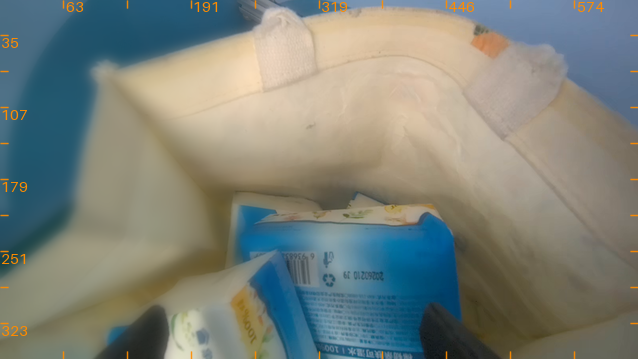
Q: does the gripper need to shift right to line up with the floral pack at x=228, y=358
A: No.
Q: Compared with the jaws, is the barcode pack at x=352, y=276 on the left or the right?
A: Right.
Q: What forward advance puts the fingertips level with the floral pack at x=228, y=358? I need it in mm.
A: Roughly 6 millimetres.
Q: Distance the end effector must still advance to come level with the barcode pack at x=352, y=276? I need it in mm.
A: Roughly 50 millimetres.
